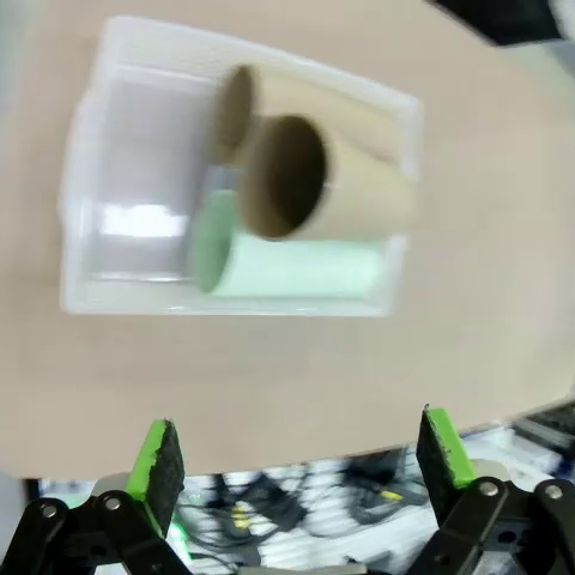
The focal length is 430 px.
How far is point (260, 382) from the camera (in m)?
0.444
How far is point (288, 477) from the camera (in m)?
0.655
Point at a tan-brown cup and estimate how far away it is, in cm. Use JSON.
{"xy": [308, 186], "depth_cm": 33.1}
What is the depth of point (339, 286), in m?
0.386
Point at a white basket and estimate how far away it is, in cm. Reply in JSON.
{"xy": [135, 168], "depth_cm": 34.6}
